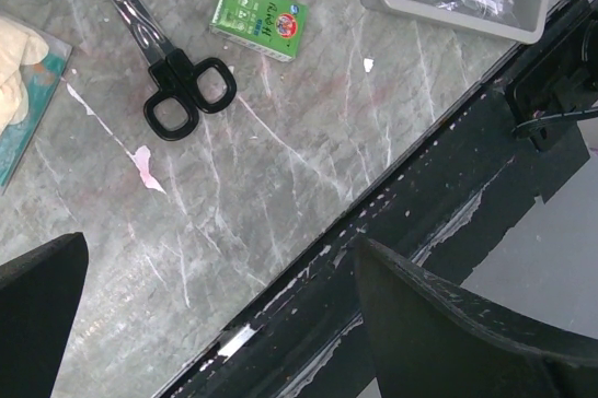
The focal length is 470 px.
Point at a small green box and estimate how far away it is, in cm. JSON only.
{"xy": [255, 19], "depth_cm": 29.0}
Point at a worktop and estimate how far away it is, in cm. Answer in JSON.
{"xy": [267, 179], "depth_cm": 33.0}
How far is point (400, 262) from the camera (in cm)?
11.5
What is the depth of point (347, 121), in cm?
34.4
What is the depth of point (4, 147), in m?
0.269
